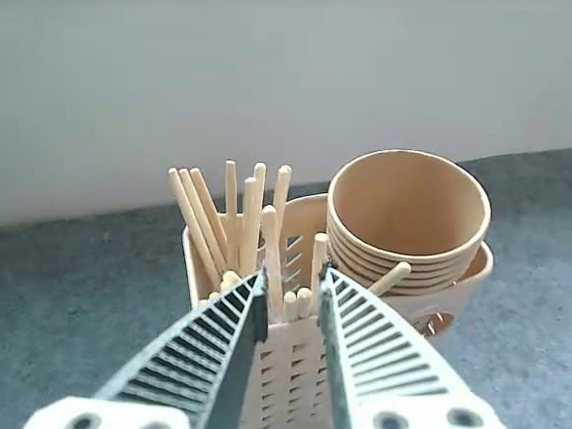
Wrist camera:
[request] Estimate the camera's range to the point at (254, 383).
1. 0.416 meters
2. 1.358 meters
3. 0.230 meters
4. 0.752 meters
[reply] 3
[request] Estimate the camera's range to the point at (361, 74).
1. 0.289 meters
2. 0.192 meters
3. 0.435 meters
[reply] 3
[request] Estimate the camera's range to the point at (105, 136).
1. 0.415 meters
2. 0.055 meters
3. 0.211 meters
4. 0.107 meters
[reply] 1
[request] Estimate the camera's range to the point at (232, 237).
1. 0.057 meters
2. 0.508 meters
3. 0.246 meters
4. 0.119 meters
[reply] 3
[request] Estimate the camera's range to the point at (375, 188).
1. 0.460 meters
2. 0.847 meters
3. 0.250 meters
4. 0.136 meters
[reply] 3
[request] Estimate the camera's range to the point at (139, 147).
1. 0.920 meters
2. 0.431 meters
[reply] 2
